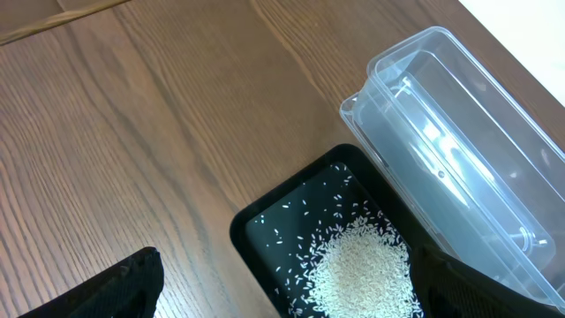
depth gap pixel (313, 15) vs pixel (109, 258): 15.8 cm
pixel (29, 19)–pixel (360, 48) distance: 48.3 cm
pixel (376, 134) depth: 38.1 cm
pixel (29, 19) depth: 39.8 cm
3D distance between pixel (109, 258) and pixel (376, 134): 35.2 cm
